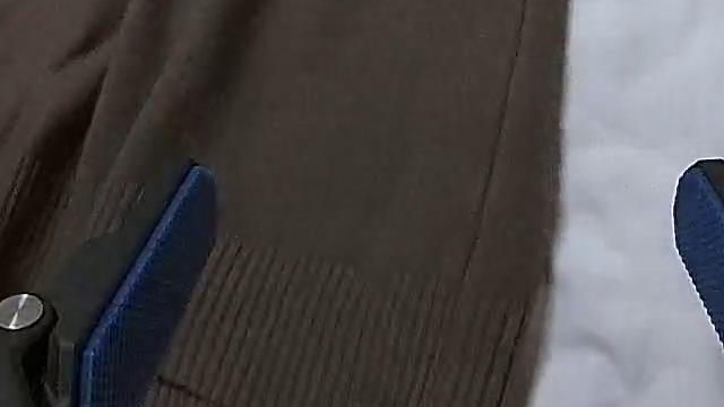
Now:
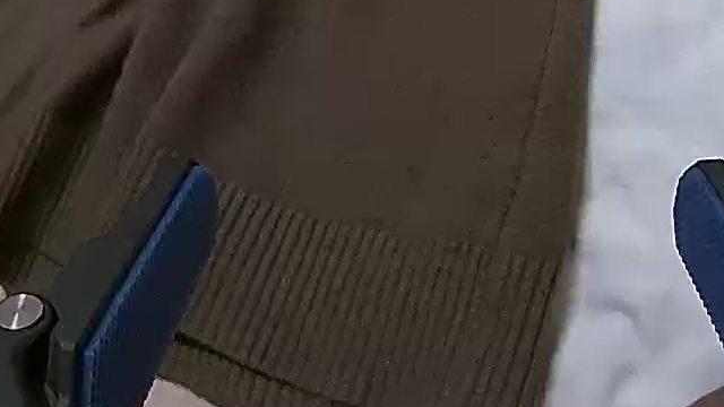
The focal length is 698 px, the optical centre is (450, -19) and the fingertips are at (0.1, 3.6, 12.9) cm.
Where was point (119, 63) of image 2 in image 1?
[92, 104]
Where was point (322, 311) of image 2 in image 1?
[293, 354]
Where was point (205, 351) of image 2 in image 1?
[183, 392]
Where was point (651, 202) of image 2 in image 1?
[629, 225]
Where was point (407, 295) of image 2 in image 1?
[374, 339]
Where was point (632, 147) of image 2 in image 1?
[609, 167]
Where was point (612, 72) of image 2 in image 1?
[587, 88]
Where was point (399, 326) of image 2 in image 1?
[369, 370]
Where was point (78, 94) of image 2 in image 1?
[55, 137]
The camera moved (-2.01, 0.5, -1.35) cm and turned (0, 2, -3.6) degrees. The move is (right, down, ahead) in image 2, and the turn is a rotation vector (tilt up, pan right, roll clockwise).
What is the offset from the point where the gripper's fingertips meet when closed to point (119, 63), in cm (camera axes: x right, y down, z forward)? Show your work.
Match in image 1: (92, 104)
Lens distortion: too large to triangulate
Estimated depth ≈ 26.7 cm
Right of the camera ≈ -13.9 cm
Down from the camera ≈ 3.5 cm
Offset = (right, down, depth) - fingertips = (-13.9, 3.5, 26.7) - (0.1, 3.6, 12.9) = (-14.0, -0.1, 13.8) cm
Between the fingers? no
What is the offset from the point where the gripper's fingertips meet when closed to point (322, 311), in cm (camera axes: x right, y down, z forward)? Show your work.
Match in image 1: (293, 354)
Lens distortion: too large to triangulate
Estimated depth ≈ 19.1 cm
Right of the camera ≈ -3.8 cm
Down from the camera ≈ 10.0 cm
Offset = (right, down, depth) - fingertips = (-3.8, 10.0, 19.1) - (0.1, 3.6, 12.9) = (-3.9, 6.4, 6.2) cm
Between the fingers? no
